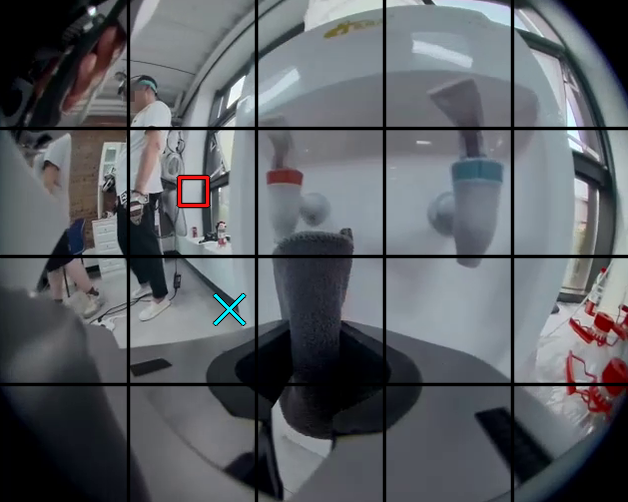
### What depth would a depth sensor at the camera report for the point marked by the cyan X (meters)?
It's roughly 0.95 meters from the lens.

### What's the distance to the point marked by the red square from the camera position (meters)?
I'd say 1.59 meters.

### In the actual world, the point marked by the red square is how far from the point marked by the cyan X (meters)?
1.66 meters or so.

